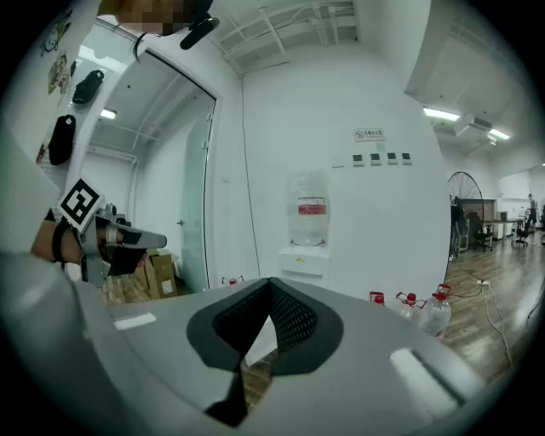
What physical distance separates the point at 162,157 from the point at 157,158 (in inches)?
12.08

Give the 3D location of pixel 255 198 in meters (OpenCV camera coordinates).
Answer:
(-0.140, -0.149, 1.161)

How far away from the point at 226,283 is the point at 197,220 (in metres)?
0.660

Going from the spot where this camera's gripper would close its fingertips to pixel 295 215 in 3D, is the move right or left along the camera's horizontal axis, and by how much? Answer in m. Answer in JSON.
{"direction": "right", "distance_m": 0.159}

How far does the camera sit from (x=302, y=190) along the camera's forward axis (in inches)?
28.88

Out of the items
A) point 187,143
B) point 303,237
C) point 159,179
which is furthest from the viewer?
point 159,179

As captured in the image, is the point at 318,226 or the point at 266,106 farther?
the point at 266,106

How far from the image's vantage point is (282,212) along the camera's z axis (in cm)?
104.6

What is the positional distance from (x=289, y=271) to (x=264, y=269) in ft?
1.436

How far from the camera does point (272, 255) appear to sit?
106.2 cm

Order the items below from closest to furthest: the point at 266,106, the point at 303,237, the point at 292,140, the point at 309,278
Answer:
the point at 309,278 → the point at 303,237 → the point at 292,140 → the point at 266,106

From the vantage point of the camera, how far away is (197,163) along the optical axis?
3.993 feet

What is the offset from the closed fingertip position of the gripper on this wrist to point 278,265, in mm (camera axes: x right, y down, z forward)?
(54, 252, 641)

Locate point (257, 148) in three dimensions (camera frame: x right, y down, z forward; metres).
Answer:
(-0.125, -0.659, 1.183)

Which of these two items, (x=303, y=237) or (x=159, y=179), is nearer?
(x=303, y=237)

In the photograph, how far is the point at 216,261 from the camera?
108.1 cm

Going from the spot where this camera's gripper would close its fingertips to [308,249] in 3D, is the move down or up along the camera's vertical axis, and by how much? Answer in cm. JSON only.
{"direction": "down", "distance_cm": 15.5}

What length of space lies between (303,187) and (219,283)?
3.596 feet

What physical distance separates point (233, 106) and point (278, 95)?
1.928ft

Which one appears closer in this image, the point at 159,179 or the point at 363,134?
the point at 363,134

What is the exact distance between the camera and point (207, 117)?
113.3cm

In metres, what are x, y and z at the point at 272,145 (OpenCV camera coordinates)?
(0.025, -0.657, 1.116)

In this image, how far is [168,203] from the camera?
1.915 m

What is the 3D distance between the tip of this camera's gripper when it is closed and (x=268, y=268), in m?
1.051

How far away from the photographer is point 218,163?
1159mm

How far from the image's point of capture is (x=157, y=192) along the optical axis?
2.179 m

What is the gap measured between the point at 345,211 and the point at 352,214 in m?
0.058
